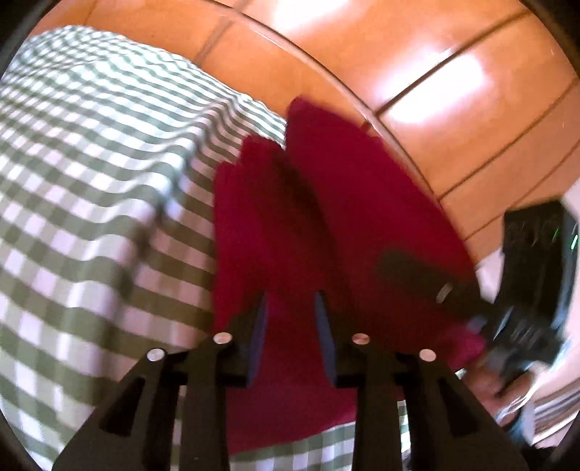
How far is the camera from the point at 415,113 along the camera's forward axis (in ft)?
1.352

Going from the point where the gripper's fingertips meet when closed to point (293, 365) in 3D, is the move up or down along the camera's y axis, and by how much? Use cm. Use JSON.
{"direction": "down", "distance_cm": 3.9}

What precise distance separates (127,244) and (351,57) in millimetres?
499

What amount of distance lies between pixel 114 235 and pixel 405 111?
58.4cm

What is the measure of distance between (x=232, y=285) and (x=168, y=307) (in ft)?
0.144

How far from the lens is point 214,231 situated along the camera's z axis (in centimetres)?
16.6

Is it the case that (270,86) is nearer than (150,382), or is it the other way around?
(150,382)

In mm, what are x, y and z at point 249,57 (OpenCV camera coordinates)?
(-79, -374, 329)

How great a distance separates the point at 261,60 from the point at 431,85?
392 millimetres

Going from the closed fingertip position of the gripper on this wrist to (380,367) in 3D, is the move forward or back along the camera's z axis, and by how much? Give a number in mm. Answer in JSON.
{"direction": "back", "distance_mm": 70}

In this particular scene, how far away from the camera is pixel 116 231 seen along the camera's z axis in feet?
0.307

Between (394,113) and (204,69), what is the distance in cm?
44.2

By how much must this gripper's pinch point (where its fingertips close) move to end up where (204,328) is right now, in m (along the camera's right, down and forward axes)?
(-0.051, 0.017, -0.009)

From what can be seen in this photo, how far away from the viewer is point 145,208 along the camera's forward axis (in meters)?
0.114

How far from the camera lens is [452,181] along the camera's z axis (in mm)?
561

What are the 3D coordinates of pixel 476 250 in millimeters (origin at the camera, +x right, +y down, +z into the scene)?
(1001, 43, 876)

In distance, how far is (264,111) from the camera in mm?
340

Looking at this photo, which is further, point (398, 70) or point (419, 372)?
point (398, 70)

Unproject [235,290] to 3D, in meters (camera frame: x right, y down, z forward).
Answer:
(-0.034, 0.031, 0.138)

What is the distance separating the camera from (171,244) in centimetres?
13.6

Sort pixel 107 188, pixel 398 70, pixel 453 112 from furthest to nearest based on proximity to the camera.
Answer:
pixel 453 112 → pixel 398 70 → pixel 107 188

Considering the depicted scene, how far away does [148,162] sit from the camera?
0.140 m

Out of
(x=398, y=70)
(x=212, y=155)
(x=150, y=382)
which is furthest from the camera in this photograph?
(x=398, y=70)

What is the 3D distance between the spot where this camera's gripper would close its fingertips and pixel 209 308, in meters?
0.051

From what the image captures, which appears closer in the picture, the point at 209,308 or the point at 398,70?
the point at 209,308

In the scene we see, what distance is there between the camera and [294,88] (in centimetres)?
39.1

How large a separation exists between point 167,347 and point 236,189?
0.131 meters
